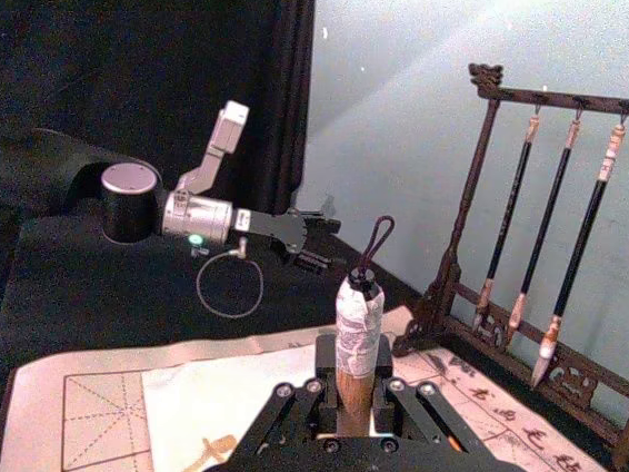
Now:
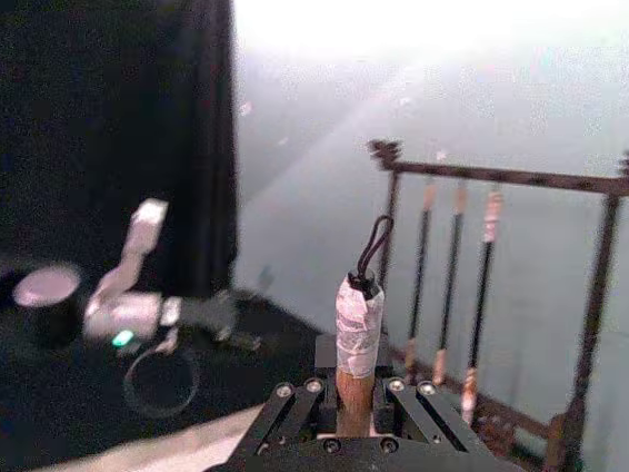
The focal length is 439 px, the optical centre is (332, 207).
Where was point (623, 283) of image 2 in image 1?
out of view
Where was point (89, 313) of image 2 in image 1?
[169, 207]
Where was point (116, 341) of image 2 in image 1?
[191, 238]
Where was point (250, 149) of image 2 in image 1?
[325, 76]
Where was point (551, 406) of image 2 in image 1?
out of view
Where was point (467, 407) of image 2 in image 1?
[544, 355]
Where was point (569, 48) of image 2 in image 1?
out of view
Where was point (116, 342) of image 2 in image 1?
[191, 239]
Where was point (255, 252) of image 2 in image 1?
[319, 182]
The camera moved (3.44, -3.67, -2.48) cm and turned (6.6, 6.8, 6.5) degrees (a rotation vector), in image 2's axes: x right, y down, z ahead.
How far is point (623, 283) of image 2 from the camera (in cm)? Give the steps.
Match in image 1: out of view, so can't triangulate
Depth ≈ 46.6 cm
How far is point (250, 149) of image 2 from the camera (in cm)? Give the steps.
Match in image 1: (325, 76)
Lens distortion: small
Without the rotation = (325, 76) rotated by (-6.6, -6.8, -6.5) degrees = (262, 133)
Disparity in y = 133 - 149 = -16 px
Pixels from centre = 133 - 207 = -74 px
Depth = (focal length · move down - pixels from centre · move ahead) / disparity = (439 · (-3.67) - (-74) · (-2.48)) / (-16) = (-1611.13 - 183.52) / (-16) = -1794.65 / (-16) = 112.2 cm
